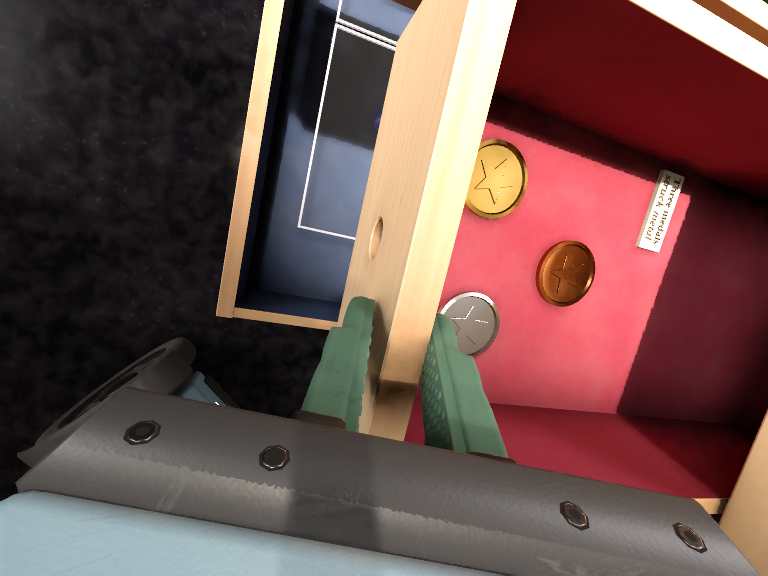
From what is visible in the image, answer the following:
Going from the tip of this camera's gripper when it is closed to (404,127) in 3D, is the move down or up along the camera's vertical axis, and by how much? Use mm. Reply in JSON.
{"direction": "up", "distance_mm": 90}

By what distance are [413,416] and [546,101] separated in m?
0.215

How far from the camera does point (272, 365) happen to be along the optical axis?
3.429 ft

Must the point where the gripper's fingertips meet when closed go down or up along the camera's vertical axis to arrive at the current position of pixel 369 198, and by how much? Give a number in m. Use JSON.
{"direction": "up", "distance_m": 0.069}

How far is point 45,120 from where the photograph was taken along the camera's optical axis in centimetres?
79.1

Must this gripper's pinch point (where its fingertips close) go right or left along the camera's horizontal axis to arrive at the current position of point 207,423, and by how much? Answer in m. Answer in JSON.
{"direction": "left", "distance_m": 0.035}

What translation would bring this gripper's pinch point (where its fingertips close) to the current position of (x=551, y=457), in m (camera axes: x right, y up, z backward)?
(0.097, -0.087, -0.057)

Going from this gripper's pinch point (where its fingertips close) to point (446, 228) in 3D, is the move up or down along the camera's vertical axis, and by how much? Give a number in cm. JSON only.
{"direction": "up", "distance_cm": 3.8}

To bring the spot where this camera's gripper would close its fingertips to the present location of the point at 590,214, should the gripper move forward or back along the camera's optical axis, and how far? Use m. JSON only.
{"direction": "forward", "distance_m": 0.103}

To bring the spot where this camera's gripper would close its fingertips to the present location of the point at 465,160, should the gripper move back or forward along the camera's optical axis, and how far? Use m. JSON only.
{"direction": "back", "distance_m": 0.032}

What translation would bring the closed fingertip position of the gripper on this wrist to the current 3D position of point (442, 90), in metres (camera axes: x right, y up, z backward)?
(0.015, 0.085, 0.033)

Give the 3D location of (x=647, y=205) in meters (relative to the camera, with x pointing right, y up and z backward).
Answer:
(0.206, 0.064, -0.267)

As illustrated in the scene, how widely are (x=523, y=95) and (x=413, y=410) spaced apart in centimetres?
21.2

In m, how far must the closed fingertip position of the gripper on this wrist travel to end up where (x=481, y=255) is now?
0.114

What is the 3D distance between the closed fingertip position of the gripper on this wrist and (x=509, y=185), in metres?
0.138

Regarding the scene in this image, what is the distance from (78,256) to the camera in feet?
2.825

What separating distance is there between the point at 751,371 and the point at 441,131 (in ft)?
1.438

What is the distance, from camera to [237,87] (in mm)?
874

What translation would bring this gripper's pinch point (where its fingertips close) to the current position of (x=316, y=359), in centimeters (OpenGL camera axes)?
(-21.8, -20.9, -92.6)

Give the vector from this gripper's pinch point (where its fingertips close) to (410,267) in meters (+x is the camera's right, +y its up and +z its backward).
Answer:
(0.004, 0.024, 0.029)
